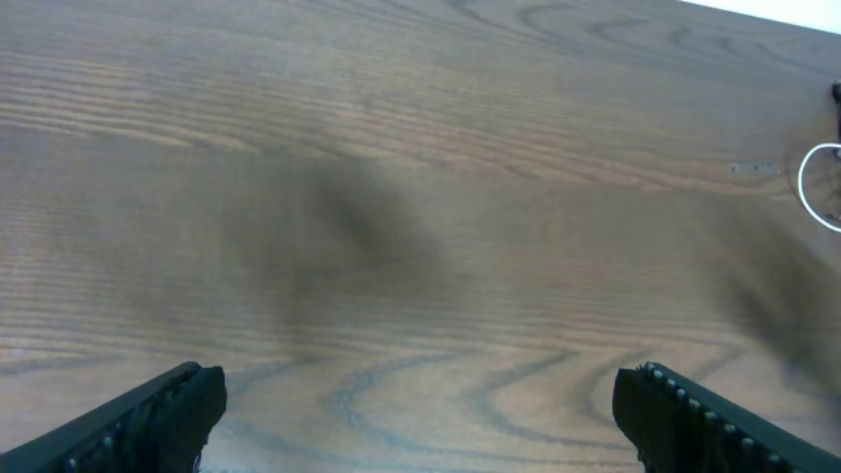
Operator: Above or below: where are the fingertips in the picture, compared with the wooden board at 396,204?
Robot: The fingertips appear below the wooden board at 396,204 in the picture.
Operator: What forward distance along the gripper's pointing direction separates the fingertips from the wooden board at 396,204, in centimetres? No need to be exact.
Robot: The wooden board at 396,204: 30 centimetres.
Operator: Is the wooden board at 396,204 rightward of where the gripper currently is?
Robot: nope
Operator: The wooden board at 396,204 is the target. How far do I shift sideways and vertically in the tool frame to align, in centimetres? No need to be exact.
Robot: Move the gripper 3 centimetres left and 8 centimetres down.
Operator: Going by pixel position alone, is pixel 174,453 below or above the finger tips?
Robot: Pixel 174,453 appears below the finger tips in the photo.
